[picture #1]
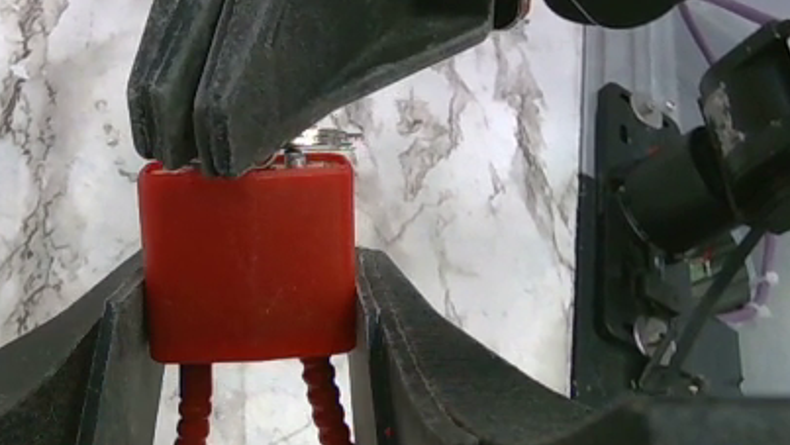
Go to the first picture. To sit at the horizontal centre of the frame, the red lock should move right.
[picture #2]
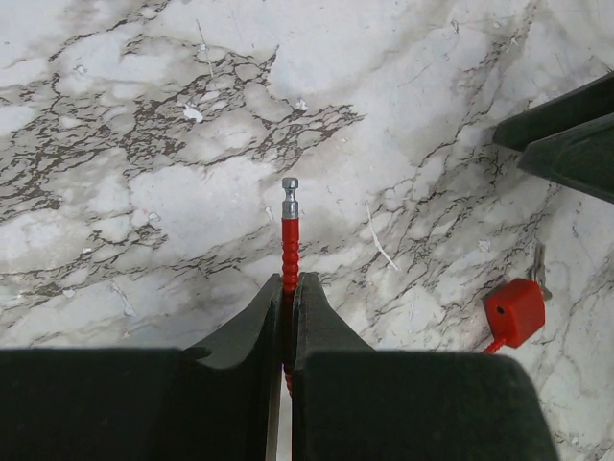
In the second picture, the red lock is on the right.
